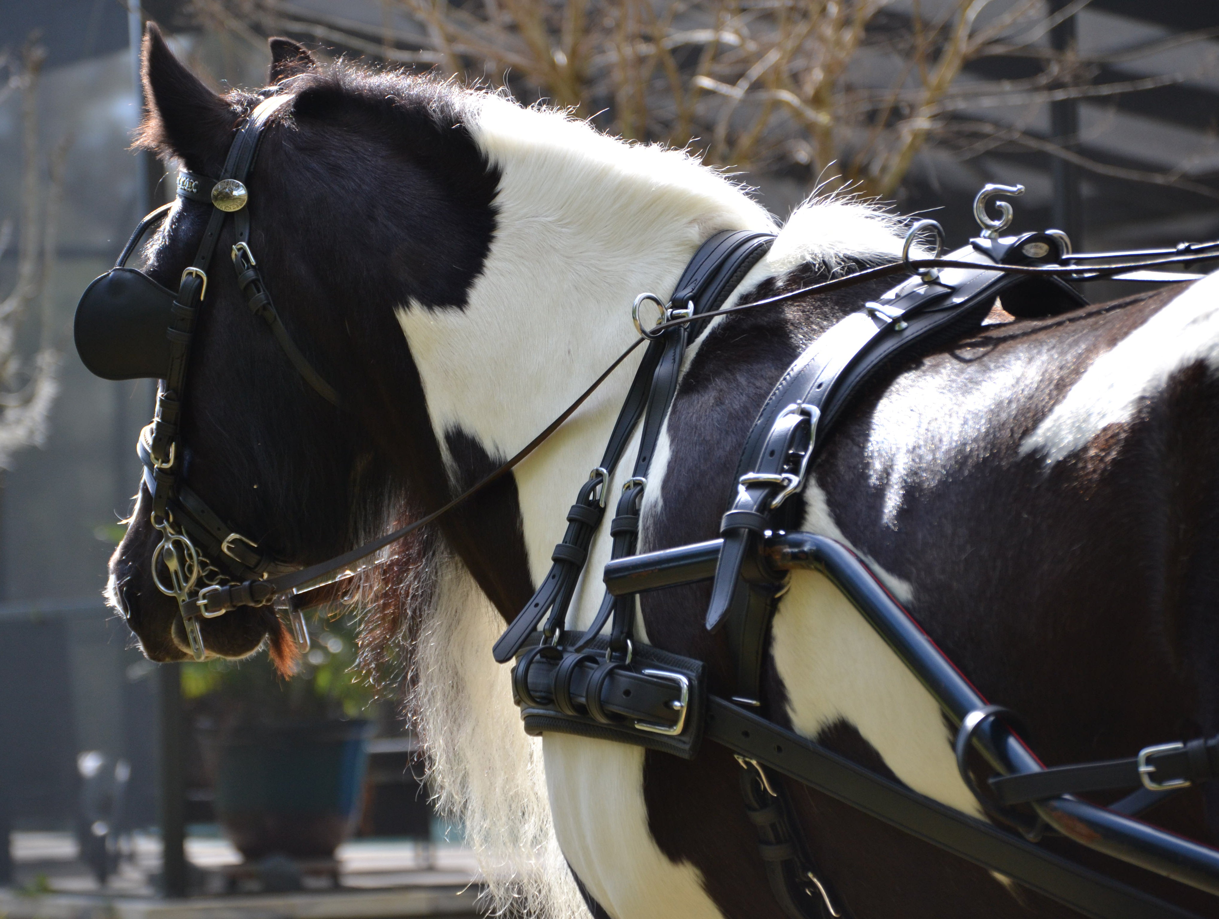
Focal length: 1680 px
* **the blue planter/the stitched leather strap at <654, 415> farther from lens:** blue planter
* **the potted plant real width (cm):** 38
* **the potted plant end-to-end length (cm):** 54
